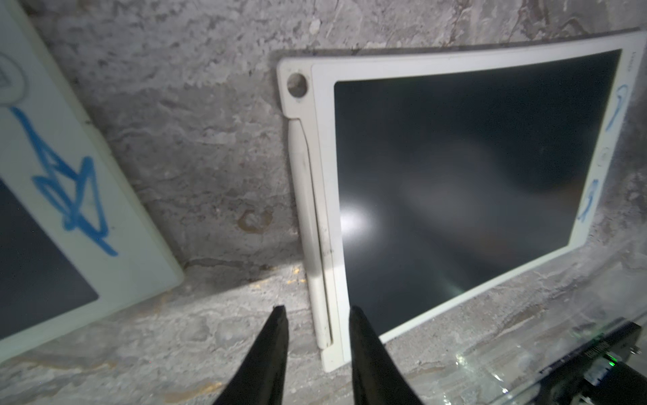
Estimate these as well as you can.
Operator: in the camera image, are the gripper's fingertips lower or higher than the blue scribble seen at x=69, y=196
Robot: lower
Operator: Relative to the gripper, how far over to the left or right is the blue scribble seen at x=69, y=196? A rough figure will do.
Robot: left 3 in
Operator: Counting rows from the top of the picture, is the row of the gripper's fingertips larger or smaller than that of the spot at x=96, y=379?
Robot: smaller
